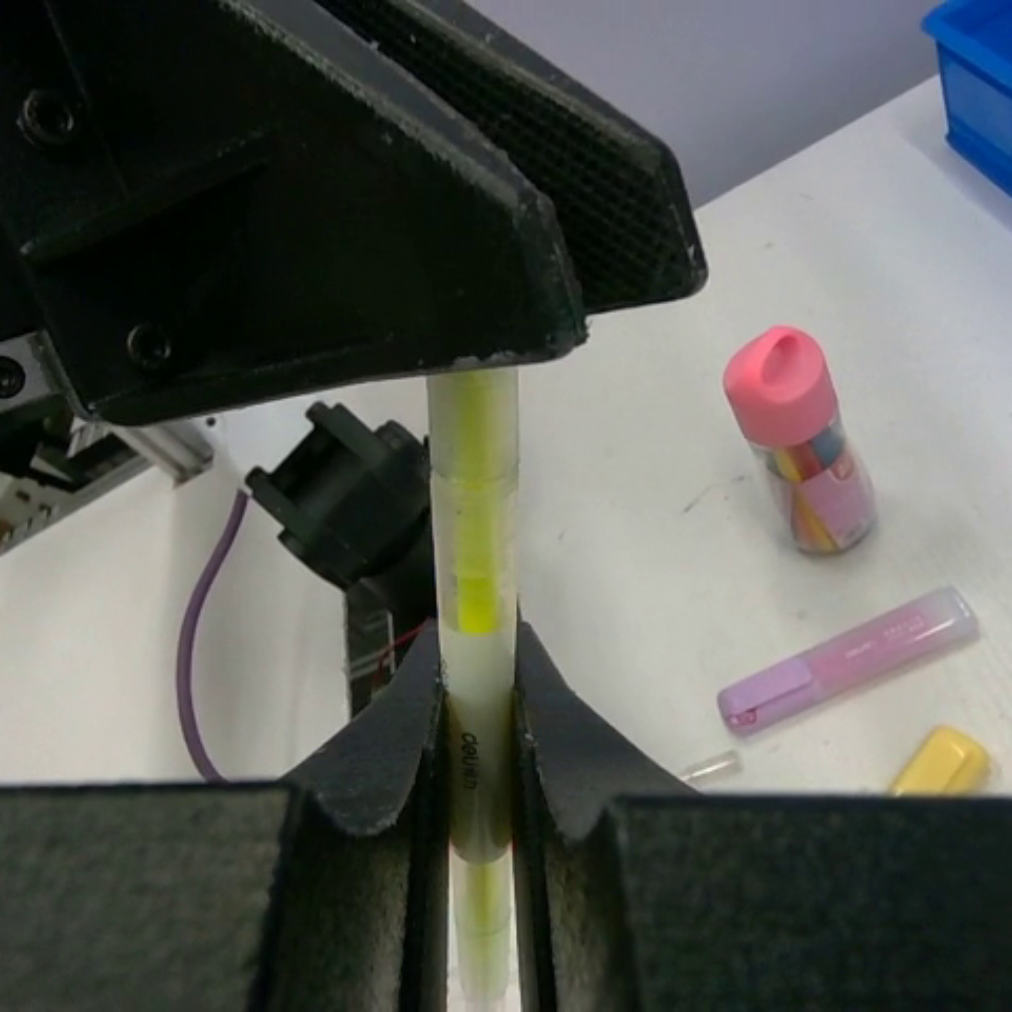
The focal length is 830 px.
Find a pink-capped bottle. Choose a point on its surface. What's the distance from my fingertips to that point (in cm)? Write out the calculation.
Where the fingertips would meet: pixel (483, 618), depth: about 14.9 cm
Pink-capped bottle: pixel (776, 380), depth: about 33.3 cm
Ahead = object depth - fingertip depth = 33.3 - 14.9 = 18.4 cm
Right of the fingertips: about 11.6 cm
Down from the fingertips: about -7.4 cm
Straight-line distance = sqrt(ahead^2 + right^2 + down^2) = sqrt(18.4^2 + 11.6^2 + (-7.4)^2) = 23.0 cm
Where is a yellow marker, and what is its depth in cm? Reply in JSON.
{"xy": [949, 764], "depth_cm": 32.5}
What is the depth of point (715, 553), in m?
0.453
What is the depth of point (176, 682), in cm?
62.0
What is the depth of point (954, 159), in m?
0.522
